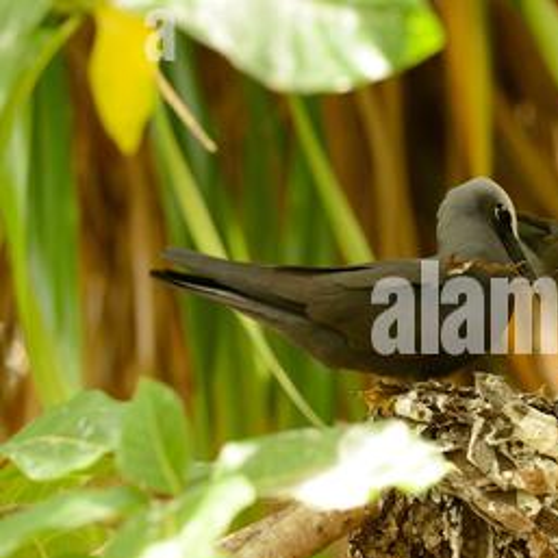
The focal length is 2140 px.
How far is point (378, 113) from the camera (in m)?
2.69
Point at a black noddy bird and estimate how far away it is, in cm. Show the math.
Position in the image: (348, 292)
Edge pixels: (153, 274), (522, 257)
Size in the image = sqrt((522 - 153)^2 + (274 - 257)^2) = 369 px
Real size: about 34.3 cm
Distance = focal length * real size / size in the image = 2140 * 34.3 / 369 = 198.9 cm
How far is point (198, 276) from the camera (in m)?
1.91
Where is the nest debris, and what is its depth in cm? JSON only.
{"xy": [487, 506], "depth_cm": 158.4}
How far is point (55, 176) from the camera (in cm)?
237.3
